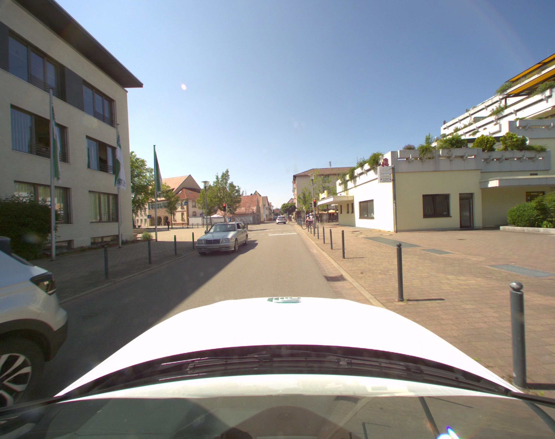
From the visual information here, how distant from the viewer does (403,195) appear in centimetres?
1375

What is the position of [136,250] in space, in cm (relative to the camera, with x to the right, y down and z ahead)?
(-760, 165, 1087)

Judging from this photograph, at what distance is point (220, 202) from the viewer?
2554cm

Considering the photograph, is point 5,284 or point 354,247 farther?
point 354,247

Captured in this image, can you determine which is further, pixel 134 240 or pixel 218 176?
pixel 218 176

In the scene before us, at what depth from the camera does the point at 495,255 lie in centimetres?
616

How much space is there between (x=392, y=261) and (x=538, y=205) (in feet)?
37.6

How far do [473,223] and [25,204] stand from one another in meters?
23.5

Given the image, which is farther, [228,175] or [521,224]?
[228,175]

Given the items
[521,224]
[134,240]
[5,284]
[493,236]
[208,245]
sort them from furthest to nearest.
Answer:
1. [134,240]
2. [521,224]
3. [493,236]
4. [208,245]
5. [5,284]

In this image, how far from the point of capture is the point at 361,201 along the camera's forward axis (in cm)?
1880

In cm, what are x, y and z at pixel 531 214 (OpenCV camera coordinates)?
(1361, -18, 1130)

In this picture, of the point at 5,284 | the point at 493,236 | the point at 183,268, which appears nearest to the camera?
the point at 5,284

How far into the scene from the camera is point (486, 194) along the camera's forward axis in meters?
14.9

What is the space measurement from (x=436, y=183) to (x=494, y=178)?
13.4 ft

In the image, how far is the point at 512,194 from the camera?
14904 millimetres

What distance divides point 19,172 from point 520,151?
28984 millimetres

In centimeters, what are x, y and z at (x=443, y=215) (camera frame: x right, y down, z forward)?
(1086, -17, 1392)

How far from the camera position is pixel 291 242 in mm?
12123

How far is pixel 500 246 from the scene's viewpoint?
7357mm

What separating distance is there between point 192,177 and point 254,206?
26.3 metres

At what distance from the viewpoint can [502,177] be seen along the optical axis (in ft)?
41.6

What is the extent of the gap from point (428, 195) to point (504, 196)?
6179 millimetres
